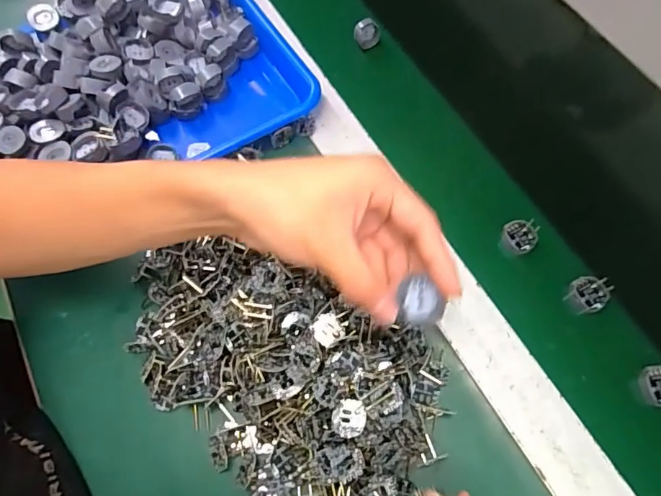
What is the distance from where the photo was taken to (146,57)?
0.473m

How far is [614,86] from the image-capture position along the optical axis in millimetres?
902

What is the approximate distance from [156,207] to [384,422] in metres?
0.213

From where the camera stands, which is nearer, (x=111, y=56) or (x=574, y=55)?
(x=111, y=56)

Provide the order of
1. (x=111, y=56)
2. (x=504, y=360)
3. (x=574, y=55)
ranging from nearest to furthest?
1. (x=504, y=360)
2. (x=111, y=56)
3. (x=574, y=55)

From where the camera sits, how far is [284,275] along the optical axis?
35.9 cm

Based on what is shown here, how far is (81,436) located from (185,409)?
0.076 metres

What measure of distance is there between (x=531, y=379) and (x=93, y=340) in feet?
1.136

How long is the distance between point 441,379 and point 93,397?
265 mm

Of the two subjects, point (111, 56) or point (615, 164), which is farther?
point (615, 164)

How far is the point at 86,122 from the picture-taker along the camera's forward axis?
437mm

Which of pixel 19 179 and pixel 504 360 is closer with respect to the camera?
pixel 19 179

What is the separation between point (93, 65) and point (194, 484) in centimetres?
36.7

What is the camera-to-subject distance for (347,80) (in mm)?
602

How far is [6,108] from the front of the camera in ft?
1.423

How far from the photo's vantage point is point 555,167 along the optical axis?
1041mm

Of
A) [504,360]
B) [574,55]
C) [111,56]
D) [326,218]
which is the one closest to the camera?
[326,218]

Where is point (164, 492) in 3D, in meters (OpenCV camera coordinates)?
(-0.118, 0.173, 0.354)

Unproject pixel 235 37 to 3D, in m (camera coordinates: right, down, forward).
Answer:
(-0.093, -0.209, 0.467)

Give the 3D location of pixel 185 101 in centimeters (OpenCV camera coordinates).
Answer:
(-13.7, -13.9, 45.3)

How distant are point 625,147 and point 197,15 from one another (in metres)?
0.847

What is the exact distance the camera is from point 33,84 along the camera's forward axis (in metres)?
0.439

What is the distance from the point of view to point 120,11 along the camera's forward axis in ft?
1.508
